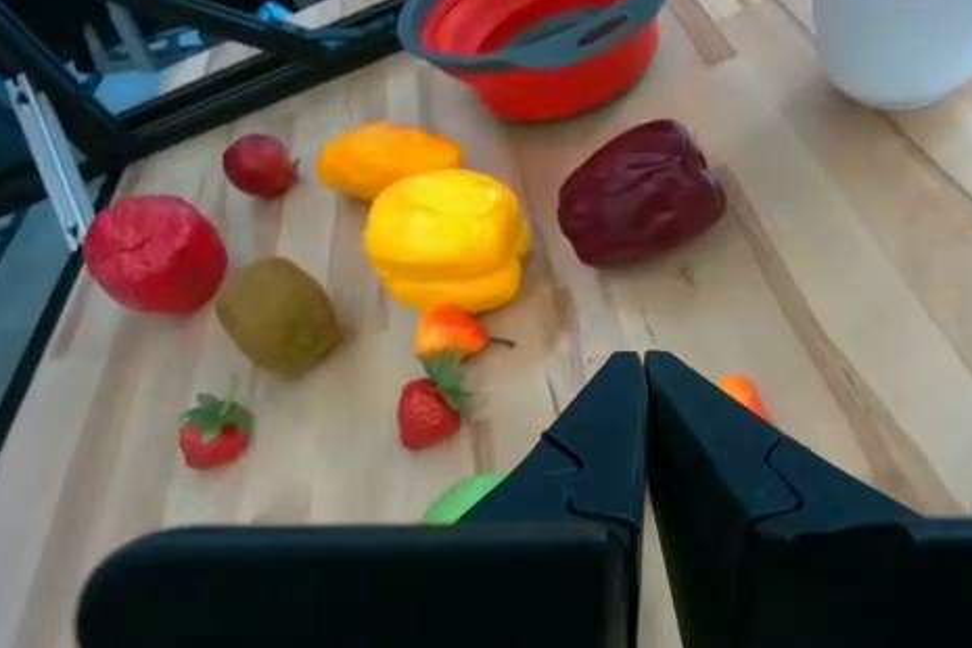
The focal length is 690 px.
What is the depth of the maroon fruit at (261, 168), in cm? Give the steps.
Real size ≈ 5.0 cm
Edge pixels: (234, 141), (284, 191)
Size in pixels = √((284 - 234)² + (191 - 141)²) = 71 px
Distance from the camera = focal length × real size / size in pixels = 690 × 5.0 / 71 = 48.6 cm
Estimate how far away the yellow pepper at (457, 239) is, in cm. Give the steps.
Real size ≈ 8.6 cm
Edge pixels: (364, 233), (529, 245)
Size in pixels = √((529 - 364)² + (245 - 233)²) = 165 px
Distance from the camera = focal length × real size / size in pixels = 690 × 8.6 / 165 = 36.0 cm
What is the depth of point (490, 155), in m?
0.48
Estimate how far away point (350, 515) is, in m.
0.33
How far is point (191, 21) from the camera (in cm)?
56.2
